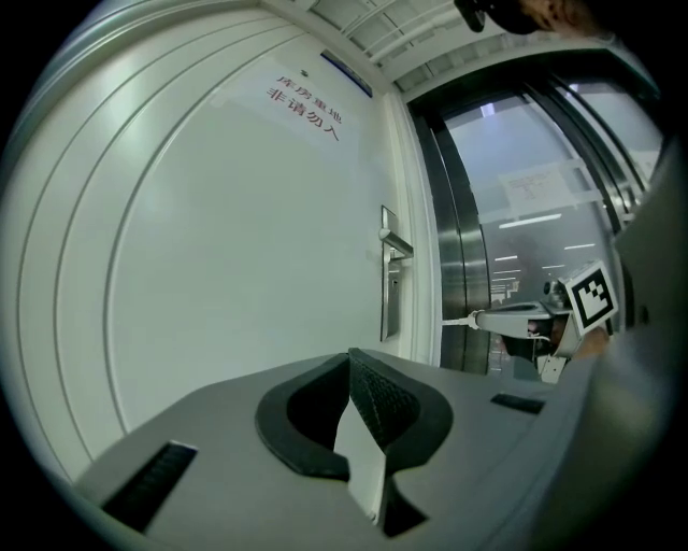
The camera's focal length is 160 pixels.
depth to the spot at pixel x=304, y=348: 220 millimeters.
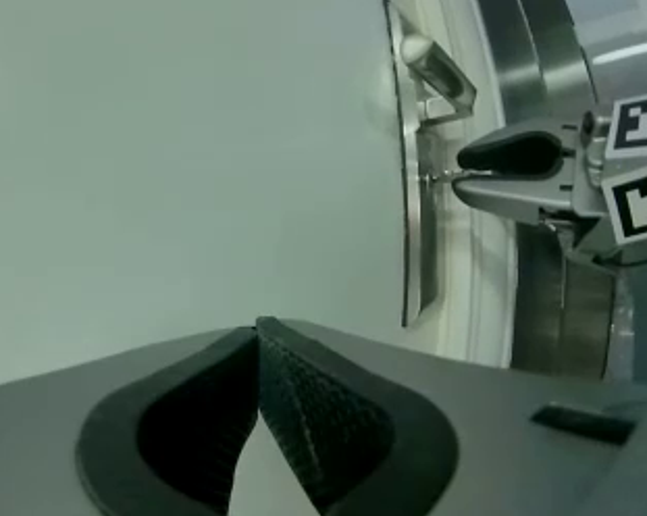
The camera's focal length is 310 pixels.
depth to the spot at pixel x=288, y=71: 175 millimeters.
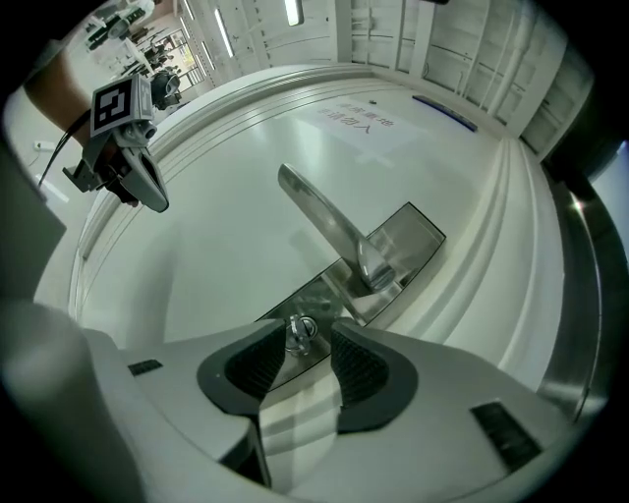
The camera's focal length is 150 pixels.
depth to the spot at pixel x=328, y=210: 107 millimeters.
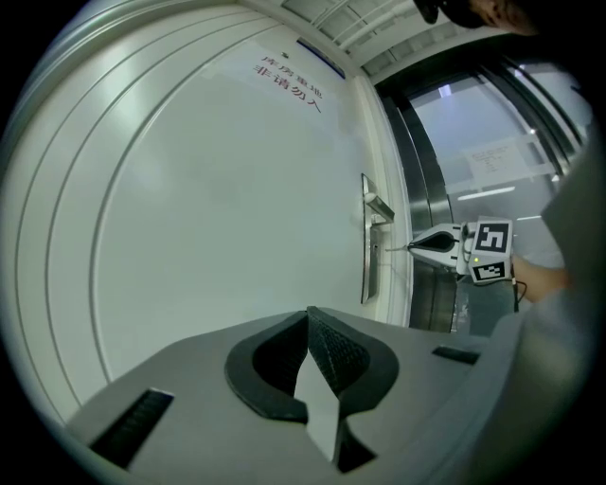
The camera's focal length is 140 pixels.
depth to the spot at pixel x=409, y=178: 632 millimeters.
